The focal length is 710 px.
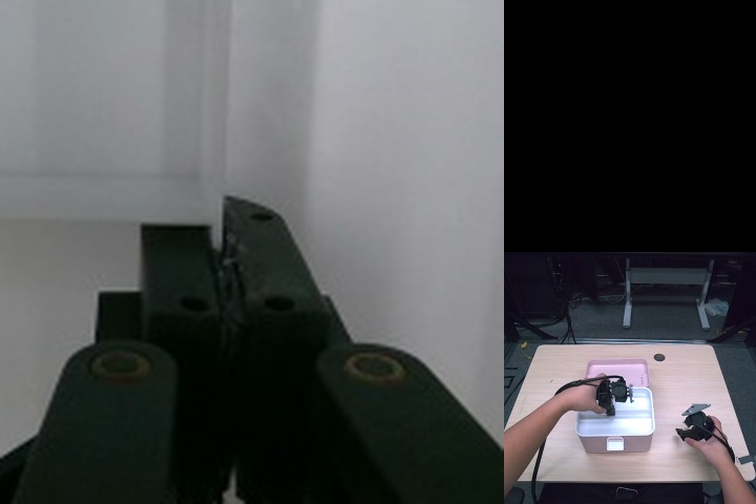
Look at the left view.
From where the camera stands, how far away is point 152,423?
0.064m

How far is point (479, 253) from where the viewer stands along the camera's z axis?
129 mm

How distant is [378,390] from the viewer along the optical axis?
72mm

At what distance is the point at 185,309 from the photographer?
79mm

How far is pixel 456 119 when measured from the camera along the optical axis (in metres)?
0.124

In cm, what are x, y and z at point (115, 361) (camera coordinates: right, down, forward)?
(-1.4, 1.1, 7.3)

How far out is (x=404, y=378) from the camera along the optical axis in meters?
0.075

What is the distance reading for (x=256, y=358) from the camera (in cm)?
7.9

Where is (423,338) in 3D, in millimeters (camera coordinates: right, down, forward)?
(30, 15, 134)

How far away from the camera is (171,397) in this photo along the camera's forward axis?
0.068 metres

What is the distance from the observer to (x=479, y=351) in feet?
0.439

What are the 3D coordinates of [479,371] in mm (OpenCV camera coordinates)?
(40, 21, 135)
